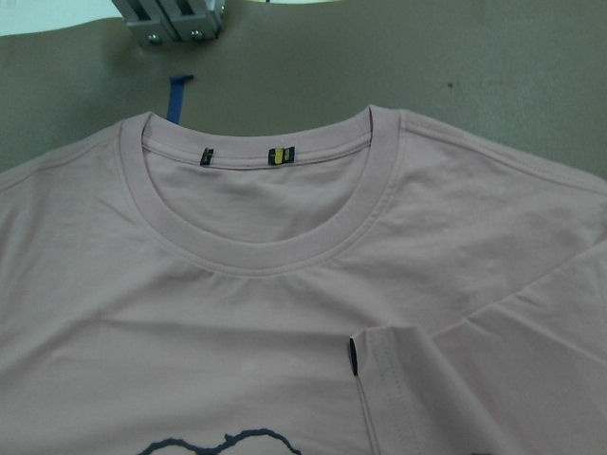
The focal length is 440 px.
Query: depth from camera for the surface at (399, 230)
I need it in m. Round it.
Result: 0.25
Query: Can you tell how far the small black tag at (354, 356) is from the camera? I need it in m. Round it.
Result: 0.23
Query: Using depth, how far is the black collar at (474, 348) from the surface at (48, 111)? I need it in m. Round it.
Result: No black collar visible.
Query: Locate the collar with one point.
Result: (256, 250)
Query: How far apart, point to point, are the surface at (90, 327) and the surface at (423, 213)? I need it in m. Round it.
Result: 0.21
